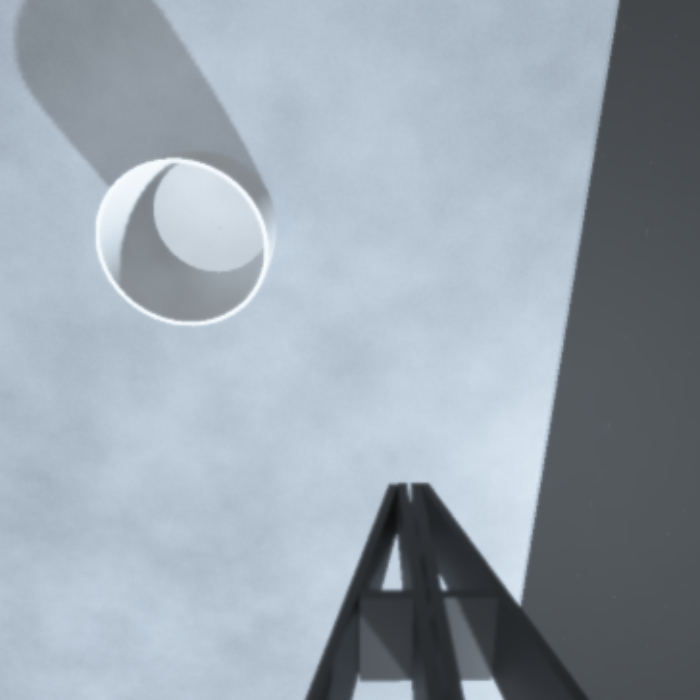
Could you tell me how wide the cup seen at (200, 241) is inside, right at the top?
5.2 cm
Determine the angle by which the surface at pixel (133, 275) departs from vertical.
2 degrees
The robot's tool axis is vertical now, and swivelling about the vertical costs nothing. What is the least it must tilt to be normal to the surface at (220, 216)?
0 degrees
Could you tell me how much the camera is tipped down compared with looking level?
64 degrees
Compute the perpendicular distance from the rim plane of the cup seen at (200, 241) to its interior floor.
4.2 cm
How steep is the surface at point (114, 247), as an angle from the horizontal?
89 degrees
